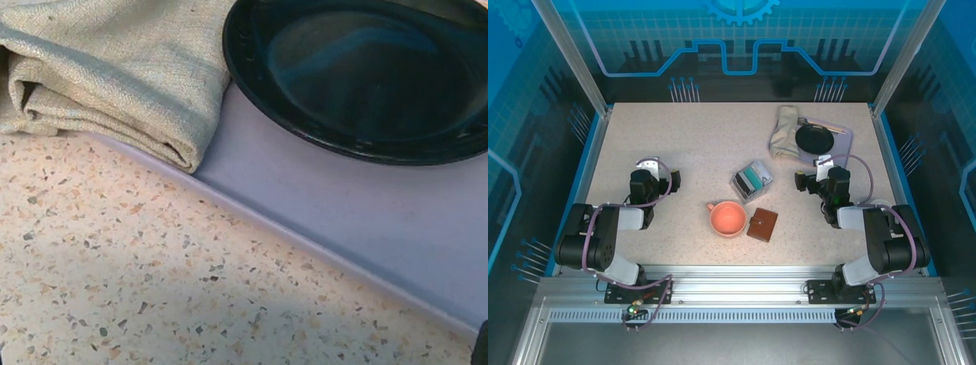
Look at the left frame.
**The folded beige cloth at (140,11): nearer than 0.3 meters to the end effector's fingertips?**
Yep.

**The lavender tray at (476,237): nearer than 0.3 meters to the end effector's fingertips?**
Yep.

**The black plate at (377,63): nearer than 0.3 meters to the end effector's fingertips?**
Yep.

